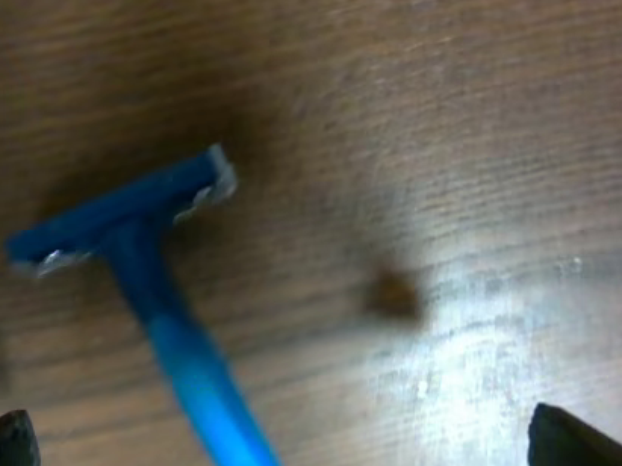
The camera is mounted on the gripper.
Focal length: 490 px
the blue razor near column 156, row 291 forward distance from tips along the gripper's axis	16 mm
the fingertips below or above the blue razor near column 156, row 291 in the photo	Below
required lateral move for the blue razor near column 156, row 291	Left
